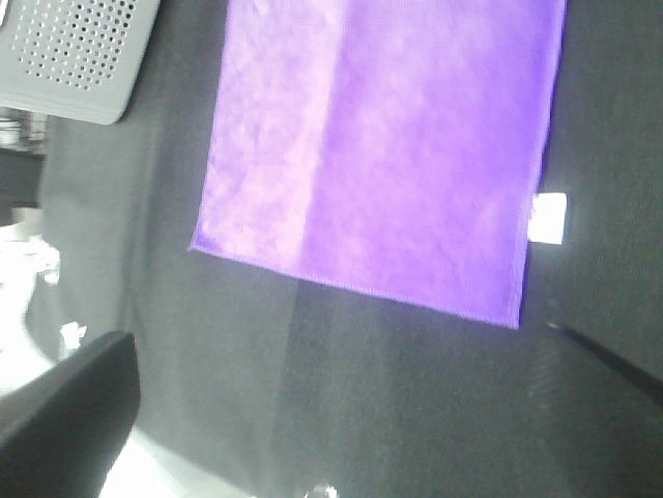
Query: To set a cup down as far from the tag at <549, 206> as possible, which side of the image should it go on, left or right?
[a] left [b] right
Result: a
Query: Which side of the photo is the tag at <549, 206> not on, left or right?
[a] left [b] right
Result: a
